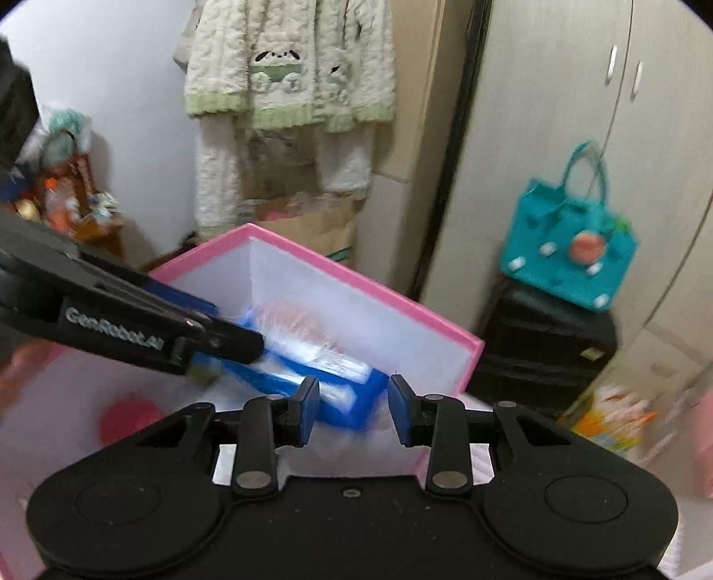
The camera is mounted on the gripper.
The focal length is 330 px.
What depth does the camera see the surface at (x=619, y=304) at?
Estimated at 72.6 centimeters.
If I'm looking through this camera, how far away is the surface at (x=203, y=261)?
23.9 centimeters.
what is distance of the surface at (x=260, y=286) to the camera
Roughly 29.5 centimeters from the viewpoint.
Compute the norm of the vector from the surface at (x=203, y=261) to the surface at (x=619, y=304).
The distance is about 101.1 centimeters.
